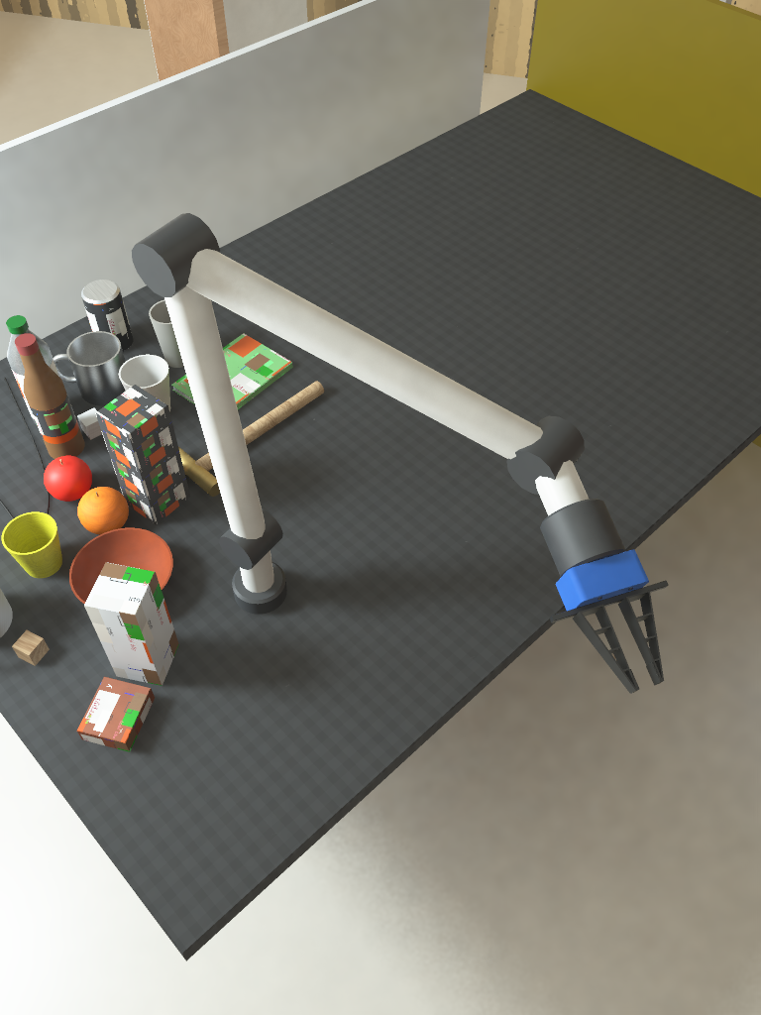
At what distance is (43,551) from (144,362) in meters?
0.40

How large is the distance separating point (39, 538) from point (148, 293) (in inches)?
24.31

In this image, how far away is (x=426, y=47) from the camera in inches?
86.44

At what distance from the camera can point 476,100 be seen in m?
2.44

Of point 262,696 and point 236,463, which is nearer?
point 236,463

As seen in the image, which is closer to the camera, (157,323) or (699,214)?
(157,323)

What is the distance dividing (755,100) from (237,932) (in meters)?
1.92

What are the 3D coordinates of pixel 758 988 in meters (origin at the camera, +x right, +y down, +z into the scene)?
(0.652, 0.830, 1.573)

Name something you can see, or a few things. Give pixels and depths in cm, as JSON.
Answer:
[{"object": "can", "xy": [107, 310], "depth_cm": 158.4}]

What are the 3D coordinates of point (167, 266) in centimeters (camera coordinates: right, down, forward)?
(-20.3, -23.0, 86.9)

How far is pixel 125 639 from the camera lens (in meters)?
1.16

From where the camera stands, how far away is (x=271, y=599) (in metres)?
1.29

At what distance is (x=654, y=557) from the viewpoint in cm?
214.6

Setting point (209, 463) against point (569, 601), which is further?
point (209, 463)

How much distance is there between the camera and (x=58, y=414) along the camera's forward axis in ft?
4.68

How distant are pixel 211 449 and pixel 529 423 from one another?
379mm

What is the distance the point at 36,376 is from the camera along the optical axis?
137.2cm

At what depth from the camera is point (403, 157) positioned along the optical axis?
208.7cm
